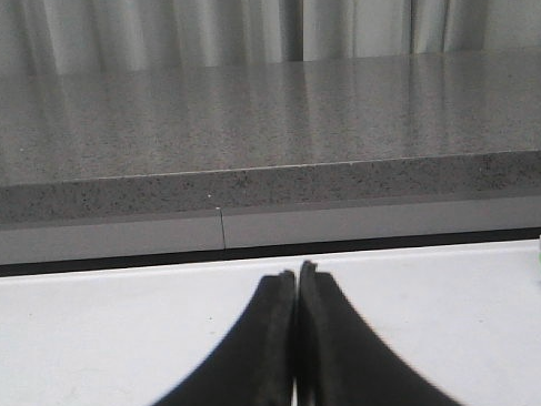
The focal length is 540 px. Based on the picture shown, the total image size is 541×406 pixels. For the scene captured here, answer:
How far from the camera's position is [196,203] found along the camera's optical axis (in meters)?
0.52

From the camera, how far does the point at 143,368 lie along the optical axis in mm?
410

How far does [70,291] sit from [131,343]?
0.11m

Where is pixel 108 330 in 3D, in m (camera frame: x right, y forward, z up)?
(-0.132, 0.457, -0.103)

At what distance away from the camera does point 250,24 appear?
107.4 centimetres

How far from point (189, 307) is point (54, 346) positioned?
0.350ft

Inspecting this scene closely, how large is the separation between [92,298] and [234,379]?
0.46 m

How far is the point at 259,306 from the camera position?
106mm

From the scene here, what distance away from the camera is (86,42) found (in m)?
1.10

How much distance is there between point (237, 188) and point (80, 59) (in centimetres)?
73.6

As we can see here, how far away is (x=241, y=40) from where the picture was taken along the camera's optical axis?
3.594 feet

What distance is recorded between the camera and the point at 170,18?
3.536 feet

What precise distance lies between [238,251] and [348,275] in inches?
4.64

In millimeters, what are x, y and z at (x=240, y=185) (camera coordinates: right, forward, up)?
(-28, 514, 16)

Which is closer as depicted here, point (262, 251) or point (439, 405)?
point (439, 405)

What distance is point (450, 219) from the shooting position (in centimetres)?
53.0

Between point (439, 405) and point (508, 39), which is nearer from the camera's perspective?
point (439, 405)

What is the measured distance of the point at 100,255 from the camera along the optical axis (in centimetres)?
55.1

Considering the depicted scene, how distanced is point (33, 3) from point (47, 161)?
63.2 cm

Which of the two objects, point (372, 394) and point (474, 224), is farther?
point (474, 224)

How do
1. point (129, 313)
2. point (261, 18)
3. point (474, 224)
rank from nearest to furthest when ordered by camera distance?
point (129, 313), point (474, 224), point (261, 18)

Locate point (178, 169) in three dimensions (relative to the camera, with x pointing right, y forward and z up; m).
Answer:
(-0.087, 0.521, 0.032)

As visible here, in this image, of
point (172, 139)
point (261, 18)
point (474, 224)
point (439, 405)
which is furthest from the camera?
point (261, 18)
